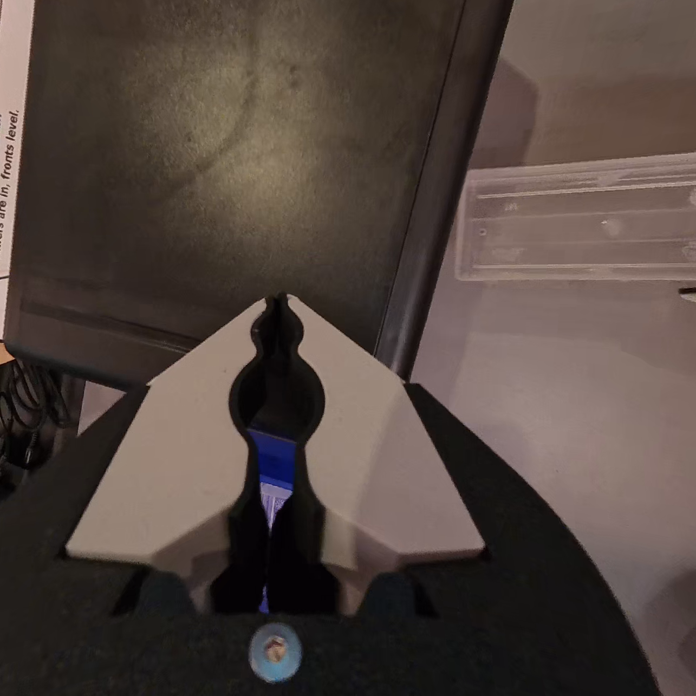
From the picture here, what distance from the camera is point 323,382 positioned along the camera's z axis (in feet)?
0.320

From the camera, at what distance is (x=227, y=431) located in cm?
8.2

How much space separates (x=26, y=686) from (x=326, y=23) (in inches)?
6.80

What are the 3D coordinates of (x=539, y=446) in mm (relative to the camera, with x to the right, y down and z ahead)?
(148, 79, 377)

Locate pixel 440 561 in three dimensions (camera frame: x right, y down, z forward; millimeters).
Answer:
(13, 31, 66)

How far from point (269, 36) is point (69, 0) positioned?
7.5cm

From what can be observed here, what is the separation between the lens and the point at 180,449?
77 millimetres

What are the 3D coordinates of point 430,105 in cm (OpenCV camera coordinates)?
(2.4, -7.6, 14.2)

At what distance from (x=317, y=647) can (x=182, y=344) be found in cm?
12.6

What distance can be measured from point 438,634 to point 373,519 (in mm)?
19

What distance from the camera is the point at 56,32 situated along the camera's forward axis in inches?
5.62

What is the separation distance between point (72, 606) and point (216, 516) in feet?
0.072

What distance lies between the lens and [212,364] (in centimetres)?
9.9

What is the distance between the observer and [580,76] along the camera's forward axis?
1.114ft

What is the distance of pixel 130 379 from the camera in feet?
0.522

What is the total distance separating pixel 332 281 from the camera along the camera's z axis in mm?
151

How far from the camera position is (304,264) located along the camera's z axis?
5.92 inches
